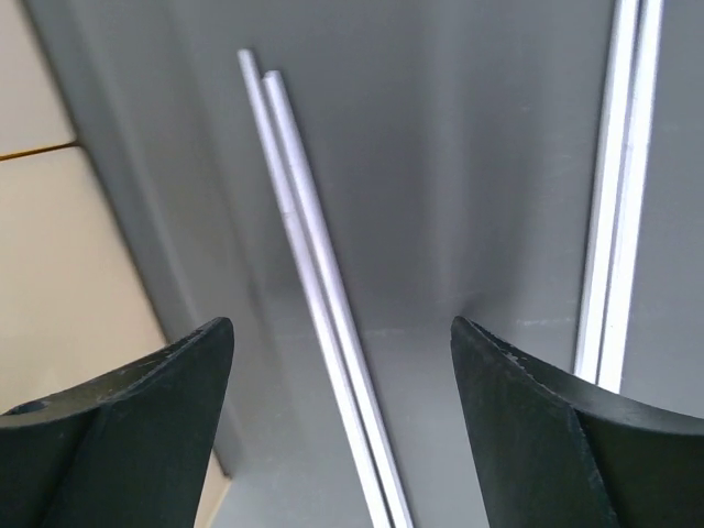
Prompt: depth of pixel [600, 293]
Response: 13.7 cm

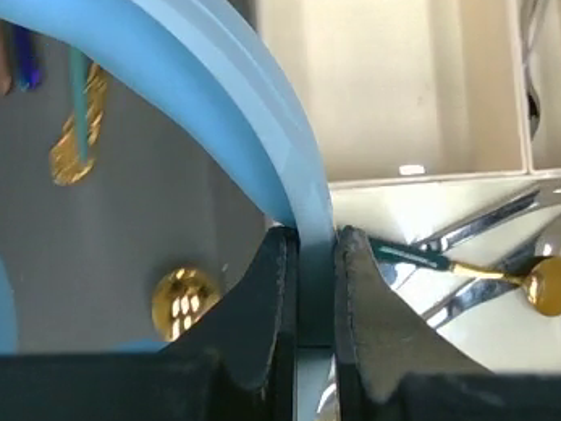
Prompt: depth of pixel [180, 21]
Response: 11.6 cm

